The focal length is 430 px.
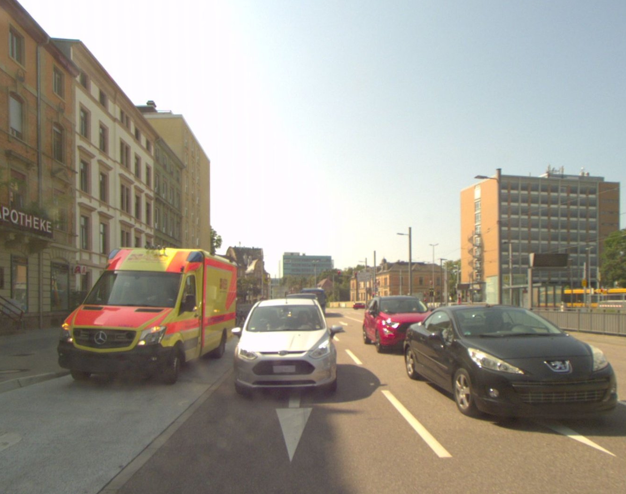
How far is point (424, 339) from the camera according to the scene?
6.94m

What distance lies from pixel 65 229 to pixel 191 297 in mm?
18963

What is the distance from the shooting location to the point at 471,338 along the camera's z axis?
24.1 feet

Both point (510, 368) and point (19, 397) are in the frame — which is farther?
point (19, 397)

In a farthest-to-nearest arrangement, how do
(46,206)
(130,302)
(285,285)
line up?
(285,285), (46,206), (130,302)

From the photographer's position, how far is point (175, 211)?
4523cm

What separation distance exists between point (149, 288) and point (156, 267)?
850 mm

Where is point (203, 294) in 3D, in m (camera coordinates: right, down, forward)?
(-2.43, 1.08, 9.21)

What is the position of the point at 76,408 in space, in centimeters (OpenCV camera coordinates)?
(-360, 244, 604)

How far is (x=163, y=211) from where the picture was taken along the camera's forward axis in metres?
42.1

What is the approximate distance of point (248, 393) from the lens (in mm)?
6246

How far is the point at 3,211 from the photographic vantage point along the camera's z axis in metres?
17.2

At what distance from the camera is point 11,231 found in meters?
17.8

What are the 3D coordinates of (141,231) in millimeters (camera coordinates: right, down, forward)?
(-14344, -1137, 35338)

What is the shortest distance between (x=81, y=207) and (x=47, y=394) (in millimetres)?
21868

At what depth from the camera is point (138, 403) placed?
6.54 m

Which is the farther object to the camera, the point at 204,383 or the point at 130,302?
the point at 130,302

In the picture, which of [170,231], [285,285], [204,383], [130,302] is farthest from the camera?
[285,285]

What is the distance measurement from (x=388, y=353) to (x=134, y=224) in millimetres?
27531

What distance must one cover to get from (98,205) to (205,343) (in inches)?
901

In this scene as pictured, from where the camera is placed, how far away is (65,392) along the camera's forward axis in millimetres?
7074

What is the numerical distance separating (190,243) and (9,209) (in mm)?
32152
